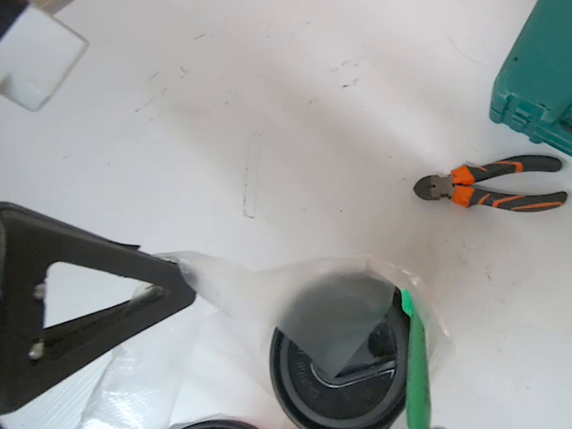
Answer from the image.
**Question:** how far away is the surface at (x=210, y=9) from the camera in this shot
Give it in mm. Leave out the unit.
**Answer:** 593

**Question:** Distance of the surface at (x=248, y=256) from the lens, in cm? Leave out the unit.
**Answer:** 47.8

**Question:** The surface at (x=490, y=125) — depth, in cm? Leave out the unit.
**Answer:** 46.2

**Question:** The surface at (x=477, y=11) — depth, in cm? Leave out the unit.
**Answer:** 51.5

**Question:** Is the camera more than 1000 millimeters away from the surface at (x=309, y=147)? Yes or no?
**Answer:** no

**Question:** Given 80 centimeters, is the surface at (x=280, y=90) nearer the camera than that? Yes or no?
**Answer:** yes

